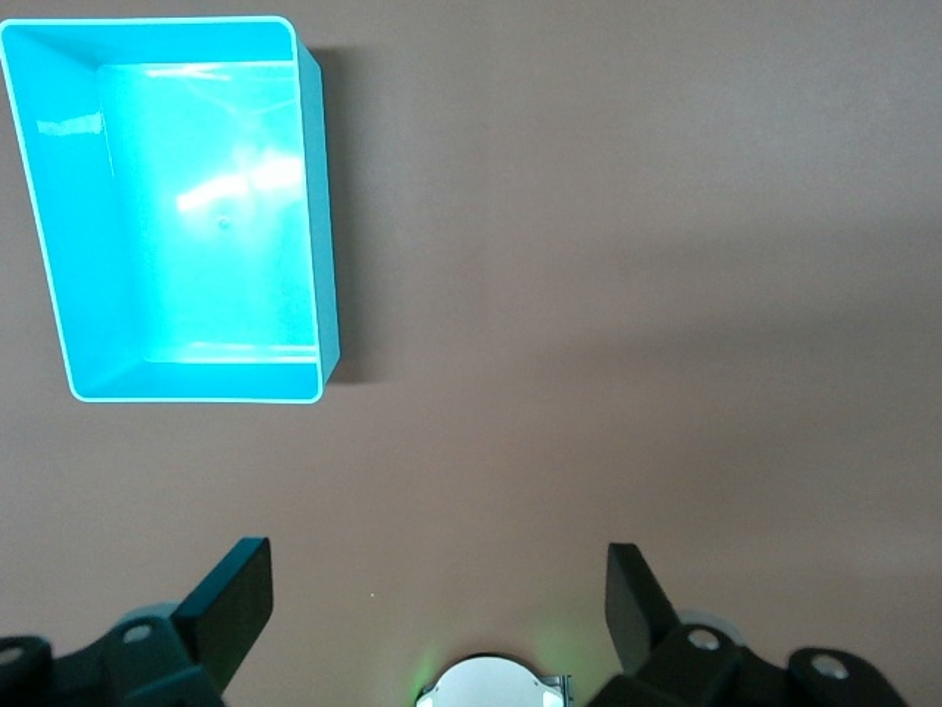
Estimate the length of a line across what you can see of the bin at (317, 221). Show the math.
Real span: about 26.1 cm
Edge pixels: (35, 219), (330, 200)
Apparent span = sqrt((330 - 35)^2 + (219 - 200)^2) = 296 px
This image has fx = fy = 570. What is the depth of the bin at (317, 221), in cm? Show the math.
Depth = focal length * real span / apparent span = 570 * 26.1 / 296 = 50.3 cm
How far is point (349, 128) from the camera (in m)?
0.561
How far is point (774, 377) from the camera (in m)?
0.615
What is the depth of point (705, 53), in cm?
53.3
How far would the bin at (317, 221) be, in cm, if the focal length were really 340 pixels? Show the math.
Depth = focal length * real span / apparent span = 340 * 26.1 / 296 = 30.0 cm
